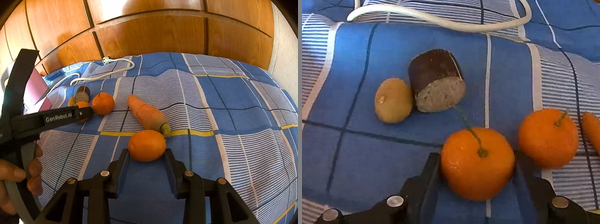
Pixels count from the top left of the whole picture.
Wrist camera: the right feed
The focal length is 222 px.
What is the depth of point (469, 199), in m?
0.109
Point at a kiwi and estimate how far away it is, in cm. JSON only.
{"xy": [393, 99], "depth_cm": 12.7}
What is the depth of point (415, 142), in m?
0.131
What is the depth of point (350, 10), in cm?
19.5
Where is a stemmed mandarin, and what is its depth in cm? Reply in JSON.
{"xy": [477, 163], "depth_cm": 10.0}
